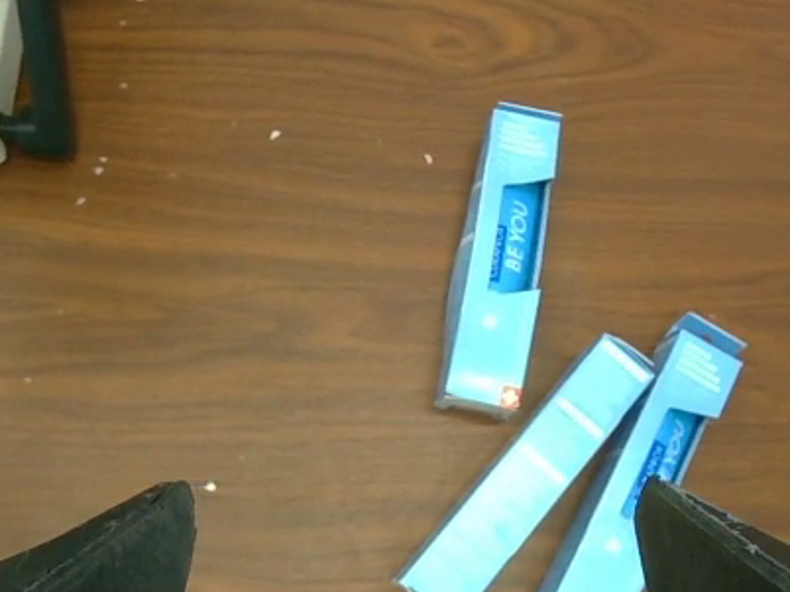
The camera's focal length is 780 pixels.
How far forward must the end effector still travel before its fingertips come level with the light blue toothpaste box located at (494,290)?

It's 8 inches.

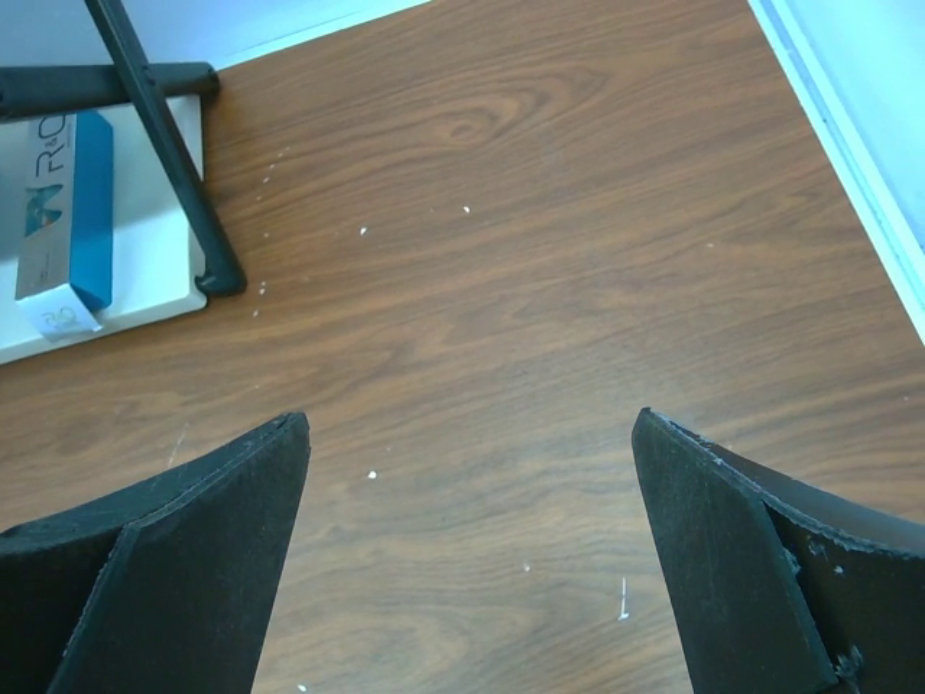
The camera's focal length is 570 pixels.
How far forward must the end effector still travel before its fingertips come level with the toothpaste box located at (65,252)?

It's 10 inches.

